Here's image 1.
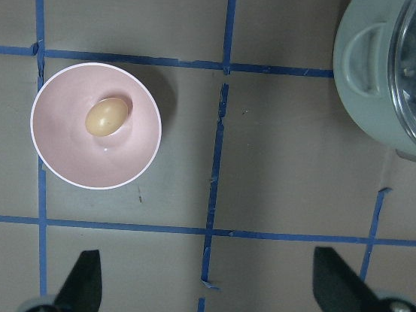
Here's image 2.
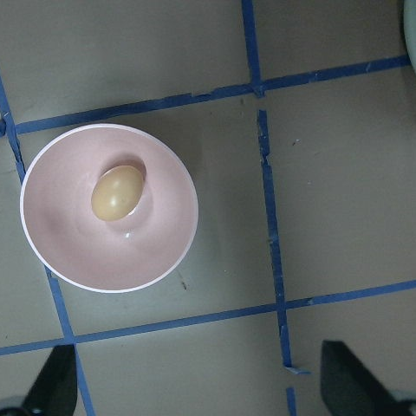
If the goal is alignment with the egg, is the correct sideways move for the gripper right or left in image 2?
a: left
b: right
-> a
